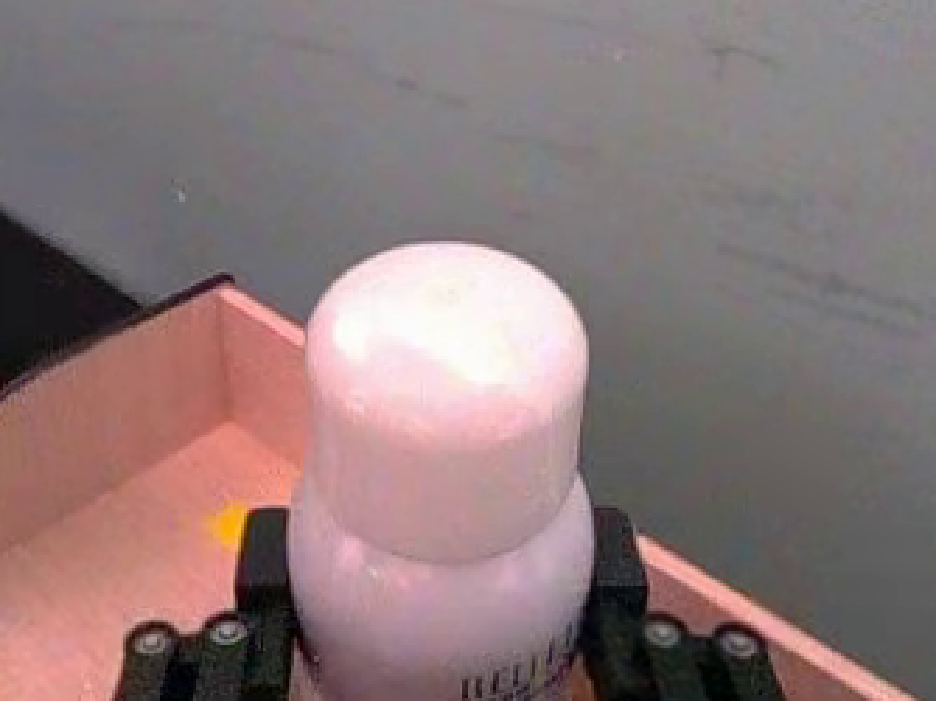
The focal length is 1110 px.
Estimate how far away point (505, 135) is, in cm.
37.4
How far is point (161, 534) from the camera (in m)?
0.336
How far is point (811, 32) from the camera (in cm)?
28.5
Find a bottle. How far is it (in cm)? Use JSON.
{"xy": [438, 525], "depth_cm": 12.6}
